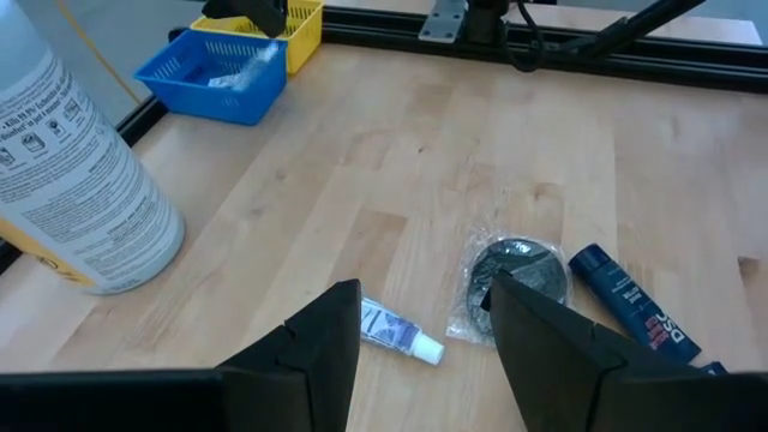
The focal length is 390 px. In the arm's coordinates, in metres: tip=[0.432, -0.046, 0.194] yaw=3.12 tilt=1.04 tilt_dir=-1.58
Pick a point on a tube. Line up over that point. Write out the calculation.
Tube: at (396, 334)
Spot straight below the gripper: below the image
Offset right in the image ≈ -0.005 m
Offset up in the image ≈ 0.065 m
Image right, in the arm's axes = (cos(yaw), sin(yaw)) = (cos(3.12), sin(3.12)) = (-1.000, 0.022)
Image up, in the arm's axes = (-sin(yaw), cos(yaw)) = (-0.022, -1.000)
Move = offset right * image right + offset up * image up = -0.005 * (-1.000, 0.022) + 0.065 * (-0.022, -1.000) = (0.004, -0.065) m
New position = tip + move = (0.432, -0.046) + (0.004, -0.065) = (0.436, -0.111) m
Length of the move = sqrt(0.004^2 + (-0.065)^2) = 0.065 m
Already lined up (within 0.02 m)? 0.065 >= 0.02, so no
